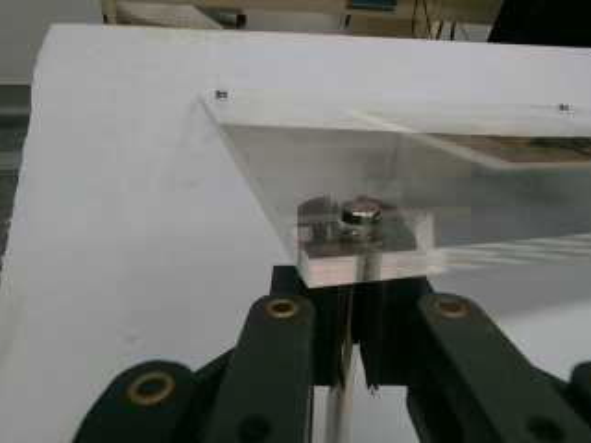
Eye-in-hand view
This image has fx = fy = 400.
Of the spot at pixel 204,344 and the spot at pixel 470,327, the one nearer the lens is the spot at pixel 470,327.
Of the spot at pixel 327,303 and the spot at pixel 176,259, the one nearer the lens is the spot at pixel 327,303.
Of the spot at pixel 198,301 and the spot at pixel 117,418, the one nearer the lens is the spot at pixel 117,418.
The distance from the spot at pixel 327,303 to the spot at pixel 204,344 is 8.6cm.
The 3D distance between the spot at pixel 470,327 and the spot at pixel 108,281 comes to 14.6cm.
The camera sees the spot at pixel 108,281 at a depth of 16.6cm.
